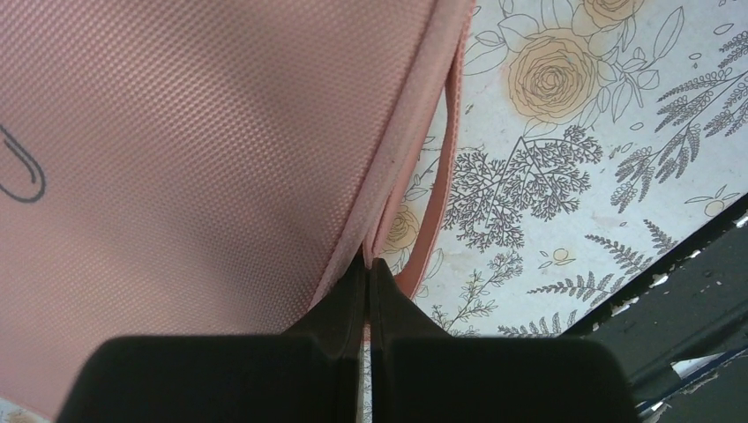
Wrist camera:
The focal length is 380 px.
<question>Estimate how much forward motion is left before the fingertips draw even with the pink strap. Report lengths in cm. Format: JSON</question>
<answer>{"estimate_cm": 2.7}</answer>
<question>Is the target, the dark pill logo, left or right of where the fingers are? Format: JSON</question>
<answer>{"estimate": "left"}</answer>
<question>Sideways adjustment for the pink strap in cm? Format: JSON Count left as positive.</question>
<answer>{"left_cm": -2.1}</answer>
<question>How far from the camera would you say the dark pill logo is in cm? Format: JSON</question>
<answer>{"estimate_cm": 12.5}</answer>
